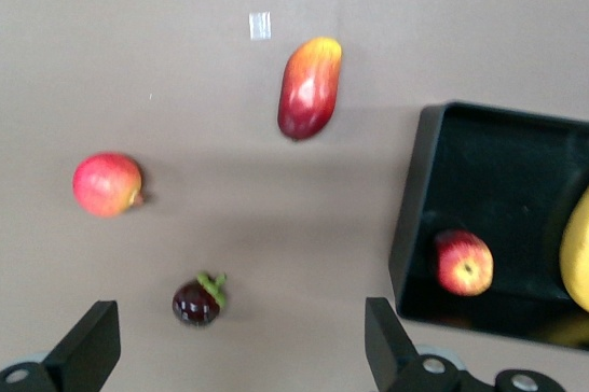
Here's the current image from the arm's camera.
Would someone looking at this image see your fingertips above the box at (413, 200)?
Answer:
no
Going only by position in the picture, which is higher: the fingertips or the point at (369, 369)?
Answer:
the fingertips
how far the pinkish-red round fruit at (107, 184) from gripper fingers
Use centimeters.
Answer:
36.8
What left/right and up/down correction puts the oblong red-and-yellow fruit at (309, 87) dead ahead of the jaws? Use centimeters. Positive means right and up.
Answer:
[5.1, 10.5]
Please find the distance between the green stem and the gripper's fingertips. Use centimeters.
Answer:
39.1
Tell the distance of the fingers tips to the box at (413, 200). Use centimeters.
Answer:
34.0
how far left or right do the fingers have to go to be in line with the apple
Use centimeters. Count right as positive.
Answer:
23.2
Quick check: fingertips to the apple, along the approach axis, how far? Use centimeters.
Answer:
30.6
